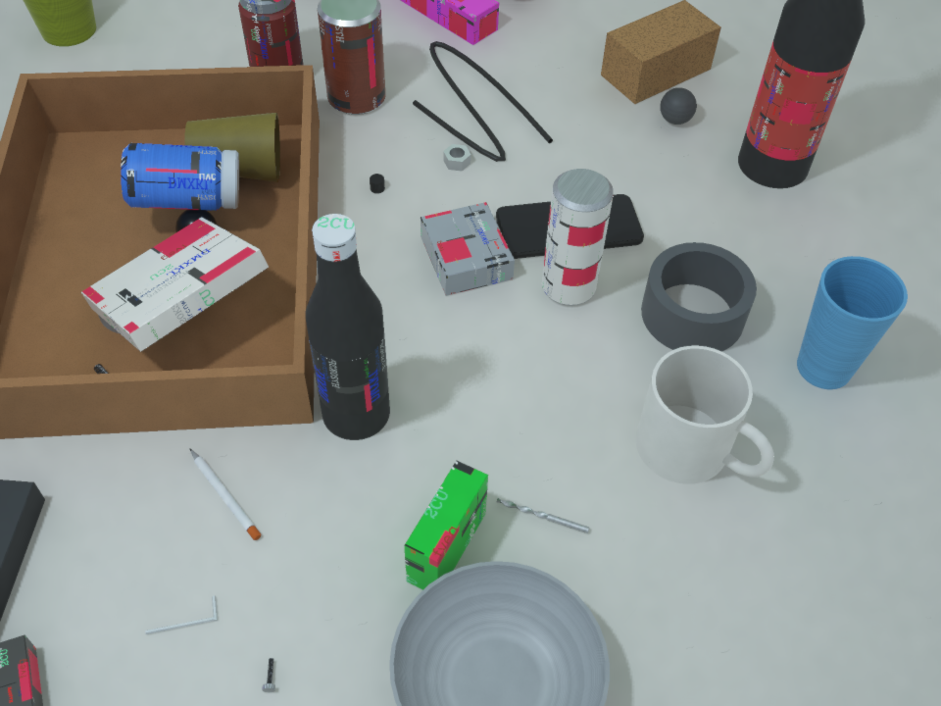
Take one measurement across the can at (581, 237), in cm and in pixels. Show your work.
True size ~ 5.1 cm
Opposite edges: (548, 232), (604, 241)
Size in pixels = sqrt((604 - 548)**2 + (241 - 232)**2) = 57 px
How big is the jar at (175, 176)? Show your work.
True size ~ 10.6 cm
Opposite edges: (120, 174), (238, 179)
Size in pixels = sqrt((238 - 120)**2 + (179 - 174)**2) = 118 px
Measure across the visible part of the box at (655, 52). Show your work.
True size ~ 13.8 cm
Opposite edges: (603, 76), (717, 25)
Size in pixels = sqrt((717 - 603)**2 + (76 - 25)**2) = 125 px
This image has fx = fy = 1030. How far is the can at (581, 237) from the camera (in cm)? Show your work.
Distance from the camera = focal length * true size / size in pixels = 1030 * 5.1 / 57 = 92.2 cm
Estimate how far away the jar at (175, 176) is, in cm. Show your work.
Distance from the camera = focal length * true size / size in pixels = 1030 * 10.6 / 118 = 92.5 cm
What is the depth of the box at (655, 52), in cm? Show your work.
Distance from the camera = focal length * true size / size in pixels = 1030 * 13.8 / 125 = 113.7 cm
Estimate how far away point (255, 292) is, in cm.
98.6
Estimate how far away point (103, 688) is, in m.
0.758
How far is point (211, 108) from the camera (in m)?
1.105
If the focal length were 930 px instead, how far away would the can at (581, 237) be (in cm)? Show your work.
Distance from the camera = focal length * true size / size in pixels = 930 * 5.1 / 57 = 83.2 cm
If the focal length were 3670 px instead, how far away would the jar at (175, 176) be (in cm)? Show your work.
Distance from the camera = focal length * true size / size in pixels = 3670 * 10.6 / 118 = 329.7 cm
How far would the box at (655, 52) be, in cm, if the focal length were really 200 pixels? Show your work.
Distance from the camera = focal length * true size / size in pixels = 200 * 13.8 / 125 = 22.1 cm
